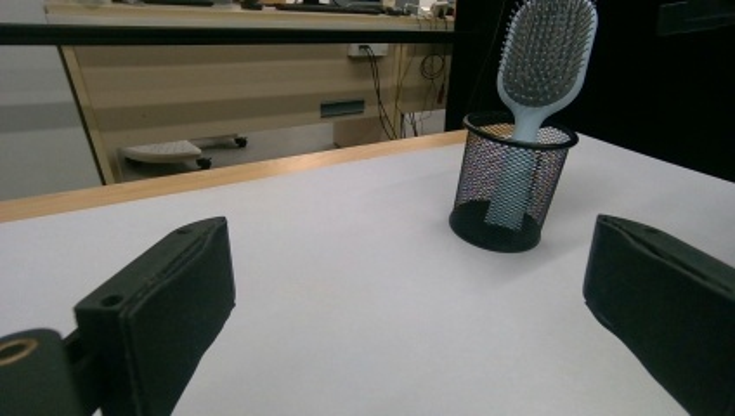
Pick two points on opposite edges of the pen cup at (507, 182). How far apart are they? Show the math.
True size ≈ 7.5 cm
Opposite edges: (459, 173), (553, 192)
Size in the image = √((553 − 459)² + (192 − 173)²) = 96 px
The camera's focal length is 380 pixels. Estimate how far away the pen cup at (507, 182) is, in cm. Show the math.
Depth = focal length × true size / size in the image = 380 × 7.5 / 96 = 29.7 cm
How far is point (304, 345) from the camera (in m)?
0.223
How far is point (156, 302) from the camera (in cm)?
6.2
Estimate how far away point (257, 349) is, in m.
0.219
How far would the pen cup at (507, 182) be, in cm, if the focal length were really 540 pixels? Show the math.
Depth = focal length × true size / size in the image = 540 × 7.5 / 96 = 42.2 cm
